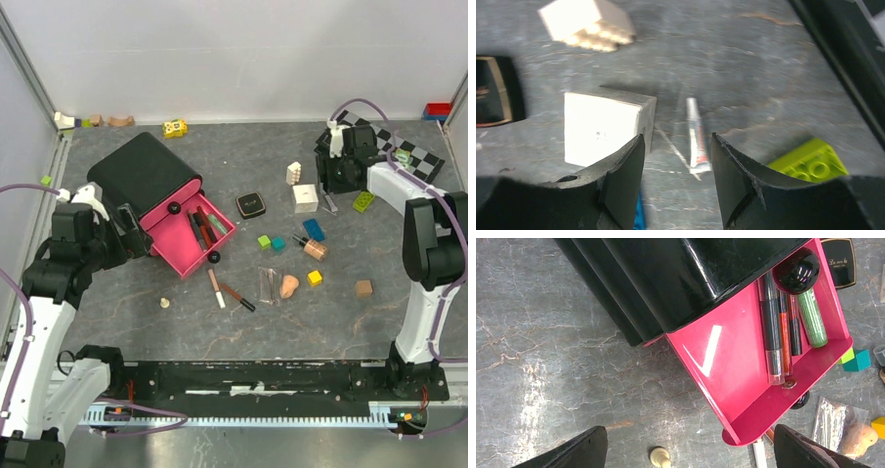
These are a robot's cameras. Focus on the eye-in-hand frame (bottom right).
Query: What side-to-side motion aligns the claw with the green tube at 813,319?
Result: 5.1 in to the right
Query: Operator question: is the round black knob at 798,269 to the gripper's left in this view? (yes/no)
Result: no
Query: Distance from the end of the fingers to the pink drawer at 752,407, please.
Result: about 6.3 in
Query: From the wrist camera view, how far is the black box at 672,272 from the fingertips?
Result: about 3.1 in
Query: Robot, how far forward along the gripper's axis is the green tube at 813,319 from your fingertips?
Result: about 6.7 in
